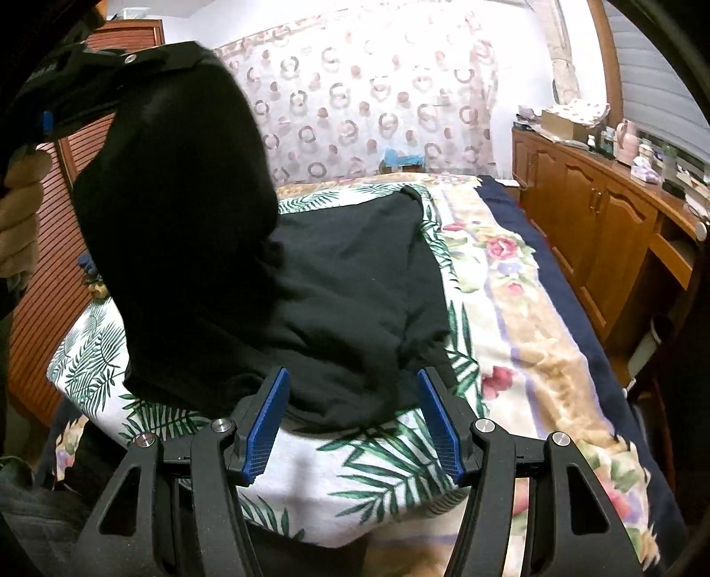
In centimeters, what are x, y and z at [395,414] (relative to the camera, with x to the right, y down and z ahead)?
(2.3, 6.1, 14.2)

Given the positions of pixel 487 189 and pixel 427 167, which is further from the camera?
pixel 427 167

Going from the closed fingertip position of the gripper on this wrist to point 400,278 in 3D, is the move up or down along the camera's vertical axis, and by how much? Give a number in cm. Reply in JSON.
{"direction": "up", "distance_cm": 5.5}

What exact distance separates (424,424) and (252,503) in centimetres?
10.9

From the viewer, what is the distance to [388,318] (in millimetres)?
172

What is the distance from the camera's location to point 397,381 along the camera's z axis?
0.479 feet

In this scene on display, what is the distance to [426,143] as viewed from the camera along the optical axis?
1.707 meters

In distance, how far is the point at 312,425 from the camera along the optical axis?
0.141 metres

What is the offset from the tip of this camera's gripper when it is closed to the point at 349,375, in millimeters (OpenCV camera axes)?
(-3, 3, 19)

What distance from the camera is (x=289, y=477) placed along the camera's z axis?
0.126 meters

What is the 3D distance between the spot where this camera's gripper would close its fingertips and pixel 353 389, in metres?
0.019

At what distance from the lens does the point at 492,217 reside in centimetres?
86.0

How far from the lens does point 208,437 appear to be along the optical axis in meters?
0.066

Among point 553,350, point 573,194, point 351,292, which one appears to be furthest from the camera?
point 573,194

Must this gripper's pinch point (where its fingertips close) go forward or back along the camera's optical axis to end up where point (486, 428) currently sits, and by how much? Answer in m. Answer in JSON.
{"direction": "back", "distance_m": 0.059}

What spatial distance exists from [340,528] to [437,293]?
0.558ft

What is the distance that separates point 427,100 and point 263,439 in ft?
6.941

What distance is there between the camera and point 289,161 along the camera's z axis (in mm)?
1966

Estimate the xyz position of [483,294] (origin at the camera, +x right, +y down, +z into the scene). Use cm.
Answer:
(29.2, -1.9, 57.0)

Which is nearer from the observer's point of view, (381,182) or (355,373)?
(355,373)

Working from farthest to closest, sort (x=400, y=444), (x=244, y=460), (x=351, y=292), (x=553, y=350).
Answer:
1. (x=553, y=350)
2. (x=351, y=292)
3. (x=400, y=444)
4. (x=244, y=460)

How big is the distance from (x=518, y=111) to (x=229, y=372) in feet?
7.481

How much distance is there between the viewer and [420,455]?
0.125m

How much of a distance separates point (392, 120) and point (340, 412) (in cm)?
207.0

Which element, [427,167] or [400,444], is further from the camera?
[427,167]

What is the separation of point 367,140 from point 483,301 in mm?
1729

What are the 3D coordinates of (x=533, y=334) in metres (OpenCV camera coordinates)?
(0.355, 0.062, 0.456)
